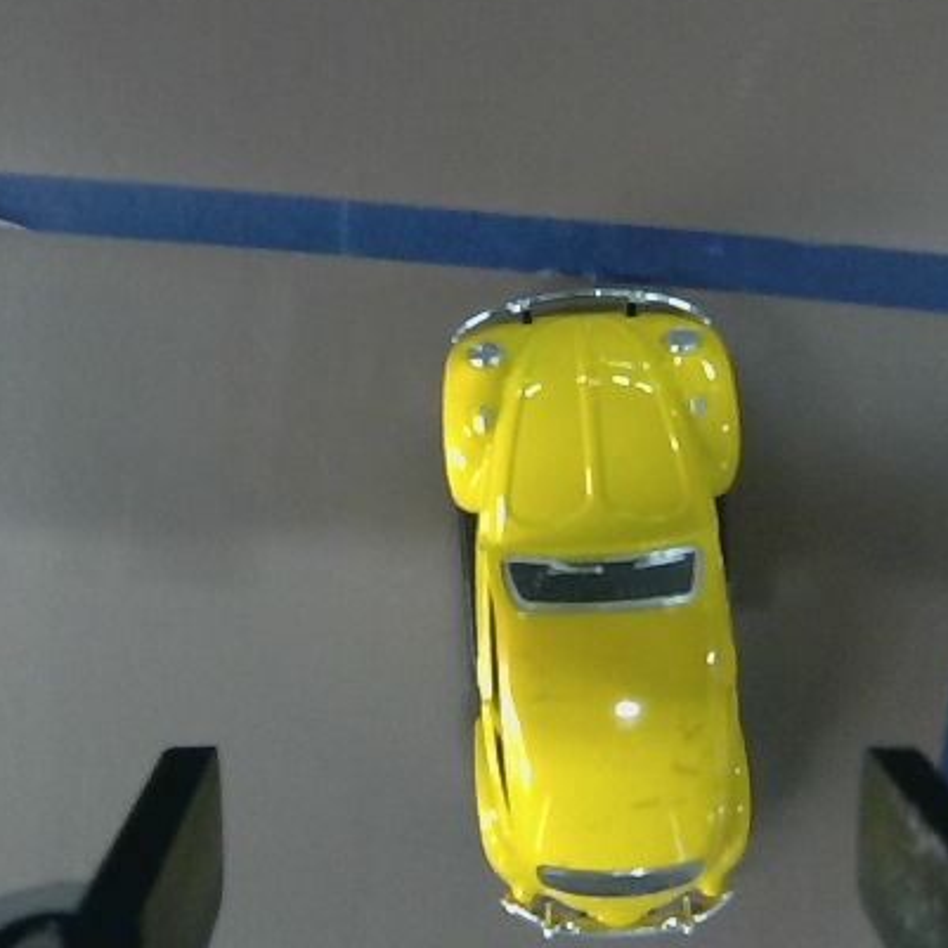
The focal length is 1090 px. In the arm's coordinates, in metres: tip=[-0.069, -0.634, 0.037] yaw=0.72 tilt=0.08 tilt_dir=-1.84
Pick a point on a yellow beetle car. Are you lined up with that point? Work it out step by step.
Yellow beetle car: at (592, 426)
Going straight down, the gripper lands at: (533, 763)
Offset right in the image ≈ 0.009 m
Offset up in the image ≈ 0.049 m
Image right, in the arm's axes = (cos(yaw), sin(yaw)) = (cos(0.72), sin(0.72)) = (0.752, 0.659)
Image up, in the arm's axes = (-sin(yaw), cos(yaw)) = (-0.659, 0.752)
Move = offset right * image right + offset up * image up = 0.009 * (0.752, 0.659) + 0.049 * (-0.659, 0.752) = (-0.026, 0.043) m
Goal = tip + move = (-0.069, -0.634) + (-0.026, 0.043) = (-0.095, -0.591) m
Length of the move = sqrt((-0.026)^2 + 0.043^2) = 0.050 m
Lined up (within 0.02 m)? 0.050 >= 0.02, so no
